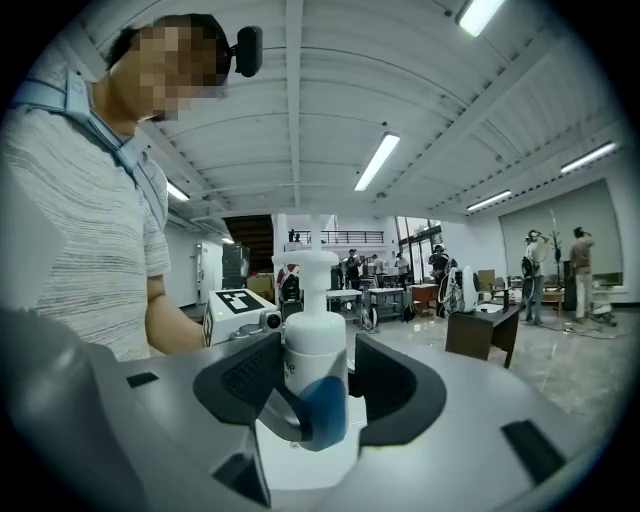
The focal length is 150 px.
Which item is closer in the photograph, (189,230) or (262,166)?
(262,166)

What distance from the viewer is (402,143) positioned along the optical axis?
1609 mm

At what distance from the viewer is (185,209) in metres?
2.869

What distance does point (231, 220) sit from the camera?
362.0cm

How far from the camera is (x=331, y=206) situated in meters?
3.330

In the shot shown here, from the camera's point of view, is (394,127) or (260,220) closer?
(394,127)

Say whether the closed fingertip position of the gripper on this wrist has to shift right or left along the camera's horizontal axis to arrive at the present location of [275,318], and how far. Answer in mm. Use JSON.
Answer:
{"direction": "left", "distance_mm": 46}

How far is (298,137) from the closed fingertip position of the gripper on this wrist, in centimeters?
197.3

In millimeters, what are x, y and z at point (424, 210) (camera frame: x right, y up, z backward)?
(2990, 1357, -3548)

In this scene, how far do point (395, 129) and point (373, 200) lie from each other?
78.10 inches

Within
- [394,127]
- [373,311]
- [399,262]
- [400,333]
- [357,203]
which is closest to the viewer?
[394,127]

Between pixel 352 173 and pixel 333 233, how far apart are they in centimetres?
274.4

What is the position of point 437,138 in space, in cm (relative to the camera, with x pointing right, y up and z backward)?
(162.9, 162.9, -137.1)

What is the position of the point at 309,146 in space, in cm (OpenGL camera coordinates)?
(-9.3, 154.7, -178.3)

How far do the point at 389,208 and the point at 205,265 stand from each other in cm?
569.0

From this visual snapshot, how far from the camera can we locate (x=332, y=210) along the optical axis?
3327mm

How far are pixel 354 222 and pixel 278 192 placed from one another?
304.8cm

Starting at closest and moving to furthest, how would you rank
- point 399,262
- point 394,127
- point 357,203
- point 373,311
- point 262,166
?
1. point 394,127
2. point 262,166
3. point 373,311
4. point 357,203
5. point 399,262

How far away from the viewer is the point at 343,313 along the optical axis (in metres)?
3.239

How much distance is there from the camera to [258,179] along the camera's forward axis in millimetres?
2438

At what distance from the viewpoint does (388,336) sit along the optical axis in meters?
2.393

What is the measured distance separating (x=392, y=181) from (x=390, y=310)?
282.9 cm

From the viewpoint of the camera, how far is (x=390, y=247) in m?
4.870

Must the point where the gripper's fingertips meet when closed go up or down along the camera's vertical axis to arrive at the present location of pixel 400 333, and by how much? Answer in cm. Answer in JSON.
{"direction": "down", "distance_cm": 132.0}

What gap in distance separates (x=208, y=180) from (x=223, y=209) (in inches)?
32.66

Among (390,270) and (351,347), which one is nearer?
(351,347)

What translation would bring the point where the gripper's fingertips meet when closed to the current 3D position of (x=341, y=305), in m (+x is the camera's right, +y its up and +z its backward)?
(0.623, -1.074, -3.472)
